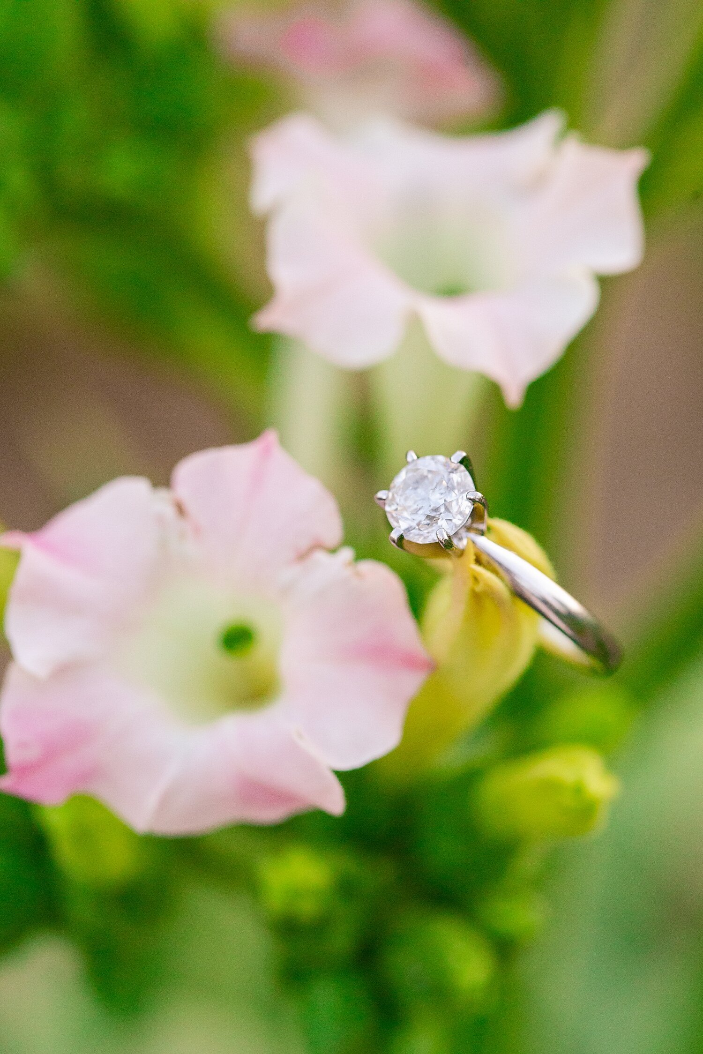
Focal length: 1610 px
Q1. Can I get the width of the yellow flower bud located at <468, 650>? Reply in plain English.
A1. I'd estimate 0.8 cm.

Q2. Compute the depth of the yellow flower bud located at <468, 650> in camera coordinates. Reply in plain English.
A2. The depth is 12.1 cm.

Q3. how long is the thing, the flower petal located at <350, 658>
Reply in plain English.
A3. 1.5 cm, roughly.

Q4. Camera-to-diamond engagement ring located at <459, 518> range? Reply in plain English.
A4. Close to 11.4 cm.

